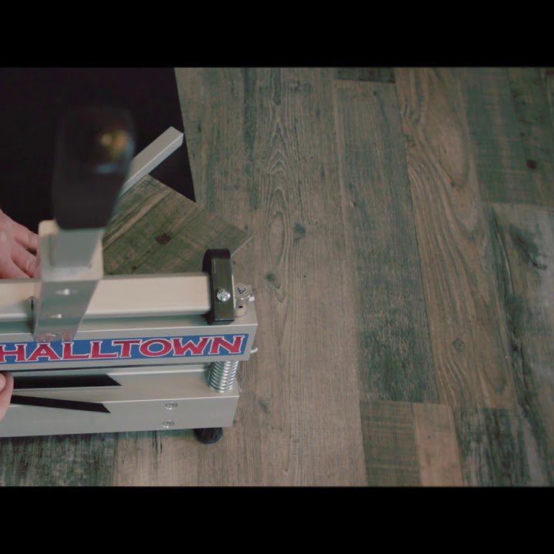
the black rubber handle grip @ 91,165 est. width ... 1.5 inches
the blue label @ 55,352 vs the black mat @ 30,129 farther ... the black mat
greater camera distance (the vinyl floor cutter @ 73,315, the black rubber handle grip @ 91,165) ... the vinyl floor cutter
